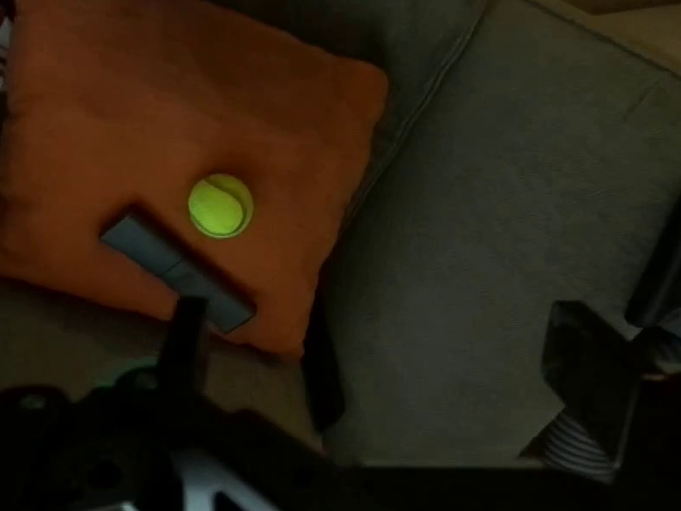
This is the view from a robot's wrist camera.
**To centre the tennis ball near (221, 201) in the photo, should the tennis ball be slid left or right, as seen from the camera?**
right

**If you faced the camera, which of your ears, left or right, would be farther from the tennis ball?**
left

